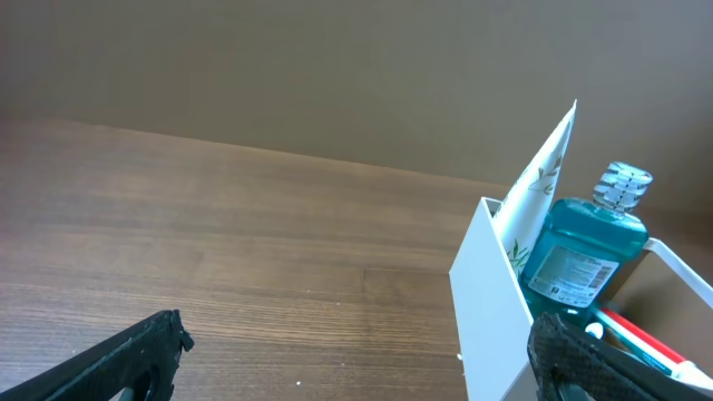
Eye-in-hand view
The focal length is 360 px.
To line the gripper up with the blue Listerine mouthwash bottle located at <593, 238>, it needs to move 0.203 meters right.
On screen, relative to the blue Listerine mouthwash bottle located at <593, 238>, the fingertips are lower.
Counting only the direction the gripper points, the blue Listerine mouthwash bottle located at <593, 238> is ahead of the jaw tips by 0.192 meters.
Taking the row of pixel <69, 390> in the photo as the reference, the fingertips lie above it.
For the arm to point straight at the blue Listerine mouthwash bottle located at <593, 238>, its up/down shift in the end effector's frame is 0.092 meters down.
